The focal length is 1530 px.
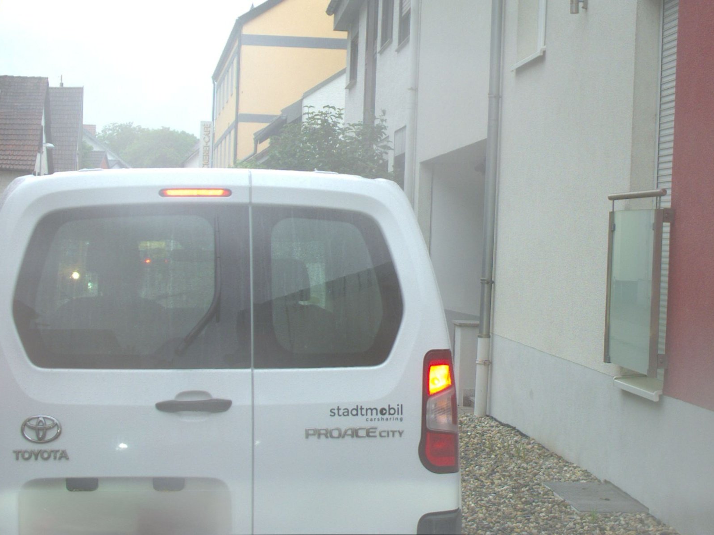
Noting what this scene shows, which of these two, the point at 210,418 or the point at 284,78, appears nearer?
the point at 210,418

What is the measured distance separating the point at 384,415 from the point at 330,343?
0.98 ft

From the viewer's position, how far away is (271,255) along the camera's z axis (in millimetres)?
5048

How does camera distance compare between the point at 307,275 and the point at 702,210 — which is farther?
the point at 702,210

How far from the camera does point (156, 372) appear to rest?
498cm

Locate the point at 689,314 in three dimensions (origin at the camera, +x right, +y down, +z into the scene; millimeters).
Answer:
(1817, 255, 8372)

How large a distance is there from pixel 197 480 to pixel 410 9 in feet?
60.5

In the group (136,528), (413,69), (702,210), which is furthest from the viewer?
(413,69)

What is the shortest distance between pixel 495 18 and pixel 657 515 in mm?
7383

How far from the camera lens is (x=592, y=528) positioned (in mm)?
8420

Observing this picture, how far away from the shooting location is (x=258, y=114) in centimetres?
5413

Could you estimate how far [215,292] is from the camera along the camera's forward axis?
16.3ft

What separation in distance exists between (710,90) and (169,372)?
13.7ft

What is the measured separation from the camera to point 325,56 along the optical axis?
54.3m

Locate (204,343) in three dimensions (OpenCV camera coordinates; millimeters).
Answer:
(-495, 246, 4965)

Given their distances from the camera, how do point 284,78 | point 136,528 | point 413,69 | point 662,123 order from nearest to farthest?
point 136,528, point 662,123, point 413,69, point 284,78

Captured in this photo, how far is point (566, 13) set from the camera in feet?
38.5

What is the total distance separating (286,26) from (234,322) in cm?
5000

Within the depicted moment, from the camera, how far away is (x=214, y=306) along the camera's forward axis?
5031mm

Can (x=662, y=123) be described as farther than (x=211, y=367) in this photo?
Yes

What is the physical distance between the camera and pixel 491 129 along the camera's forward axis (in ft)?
49.6

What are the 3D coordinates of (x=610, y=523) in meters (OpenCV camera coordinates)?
(1.41, 1.42, 8.55)

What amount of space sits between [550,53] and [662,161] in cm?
400
